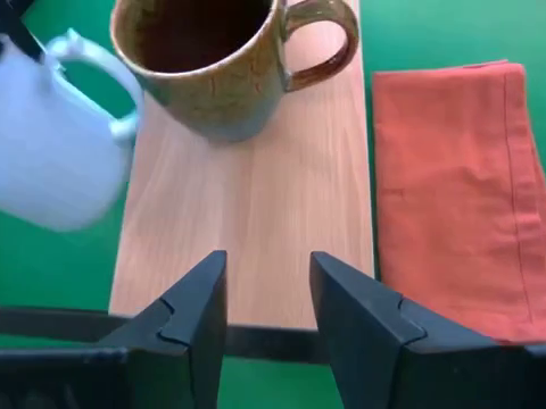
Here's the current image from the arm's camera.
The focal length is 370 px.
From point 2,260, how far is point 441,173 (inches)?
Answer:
The distance separating point 2,260 and point 441,173 is roughly 16.6 inches.
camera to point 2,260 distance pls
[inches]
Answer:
Point 2,260 is at a depth of 13.9 inches.
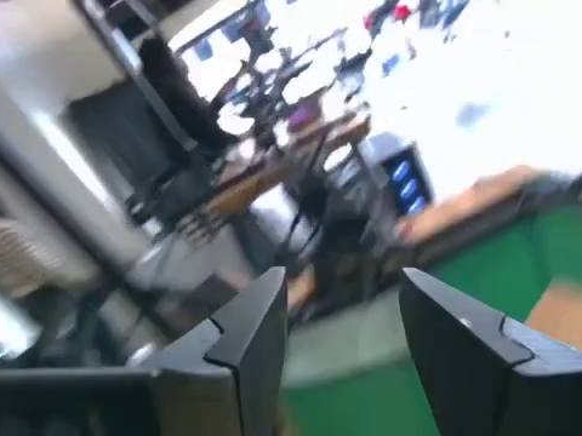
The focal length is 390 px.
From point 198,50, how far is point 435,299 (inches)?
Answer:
The distance separating point 198,50 and point 435,299 is roughly 150.5 inches.
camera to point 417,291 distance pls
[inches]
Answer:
Point 417,291 is at a depth of 3.6 inches.
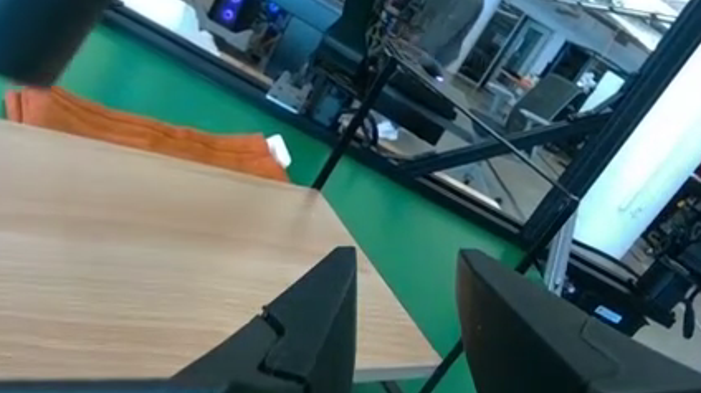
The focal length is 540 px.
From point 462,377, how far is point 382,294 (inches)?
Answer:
The distance separating point 462,377 and point 382,294 is roughly 6.0 inches.
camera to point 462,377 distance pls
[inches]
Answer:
Point 462,377 is at a depth of 18.7 inches.
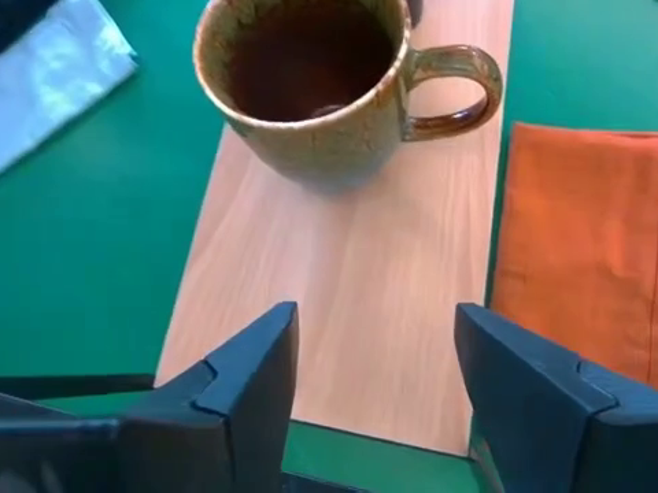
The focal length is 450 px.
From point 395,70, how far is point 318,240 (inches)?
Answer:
The distance separating point 395,70 and point 318,240 is roughly 5.2 inches.
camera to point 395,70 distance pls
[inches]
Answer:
Point 395,70 is at a depth of 7.5 inches.
